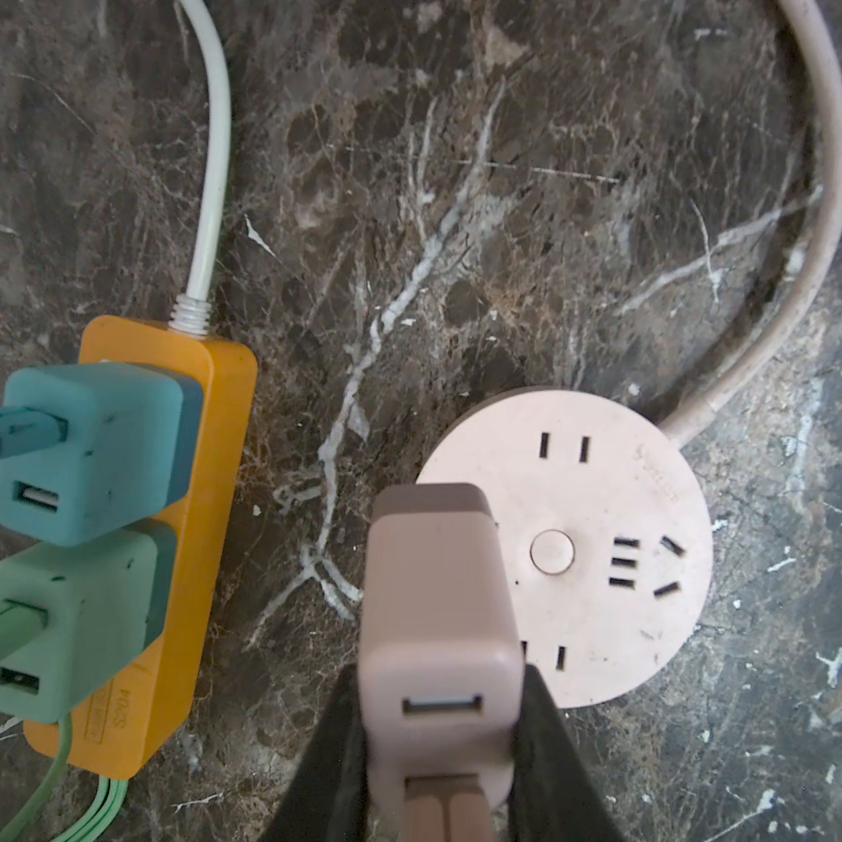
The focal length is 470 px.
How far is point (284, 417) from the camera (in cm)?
18.9
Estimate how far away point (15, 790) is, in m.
0.22
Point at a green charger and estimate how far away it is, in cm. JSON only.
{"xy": [70, 619], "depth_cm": 12.3}
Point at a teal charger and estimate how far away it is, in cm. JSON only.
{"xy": [92, 451], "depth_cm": 11.6}
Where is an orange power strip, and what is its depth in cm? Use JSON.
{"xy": [187, 535], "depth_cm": 16.7}
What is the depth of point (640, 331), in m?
0.17
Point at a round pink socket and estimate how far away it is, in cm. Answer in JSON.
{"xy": [594, 546], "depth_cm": 15.3}
